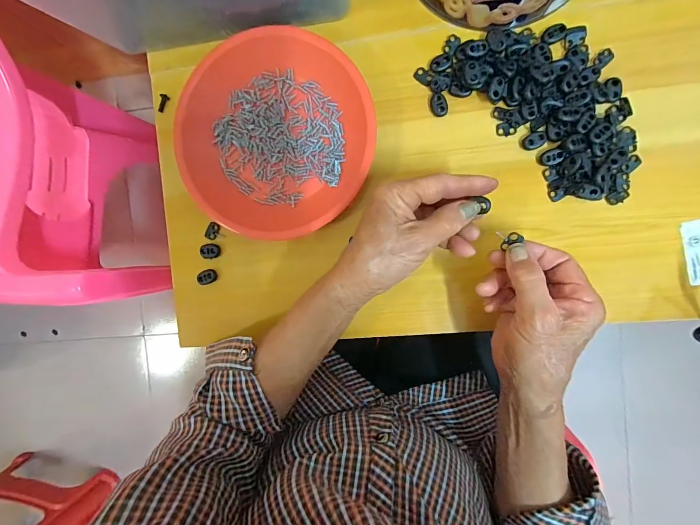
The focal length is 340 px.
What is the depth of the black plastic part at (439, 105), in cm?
32.7
